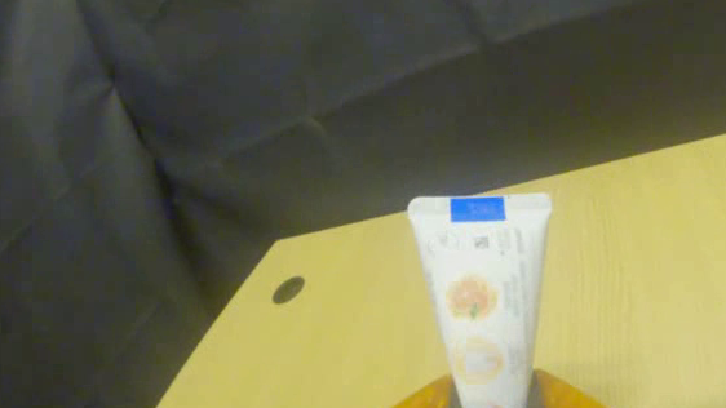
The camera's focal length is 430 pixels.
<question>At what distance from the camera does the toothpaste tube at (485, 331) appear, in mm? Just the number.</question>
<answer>104</answer>
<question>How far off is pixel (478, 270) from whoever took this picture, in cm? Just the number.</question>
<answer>10</answer>
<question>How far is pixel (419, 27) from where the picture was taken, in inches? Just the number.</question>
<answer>18</answer>
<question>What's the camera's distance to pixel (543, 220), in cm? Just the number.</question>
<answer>9</answer>
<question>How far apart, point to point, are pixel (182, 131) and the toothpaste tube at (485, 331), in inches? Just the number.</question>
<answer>30</answer>
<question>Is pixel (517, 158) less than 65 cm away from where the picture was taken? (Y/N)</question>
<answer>Y</answer>
